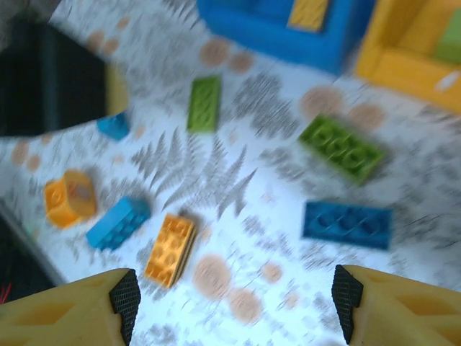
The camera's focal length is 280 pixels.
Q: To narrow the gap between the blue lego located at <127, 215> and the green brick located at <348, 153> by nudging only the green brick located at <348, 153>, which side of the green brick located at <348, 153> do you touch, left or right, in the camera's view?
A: right
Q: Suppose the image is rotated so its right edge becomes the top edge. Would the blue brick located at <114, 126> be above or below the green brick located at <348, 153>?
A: below
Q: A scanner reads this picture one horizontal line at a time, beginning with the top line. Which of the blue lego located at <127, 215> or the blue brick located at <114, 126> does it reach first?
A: the blue brick
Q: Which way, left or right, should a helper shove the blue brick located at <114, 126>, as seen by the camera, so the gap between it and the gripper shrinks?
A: right
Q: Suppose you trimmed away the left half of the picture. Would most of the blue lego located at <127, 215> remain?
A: no
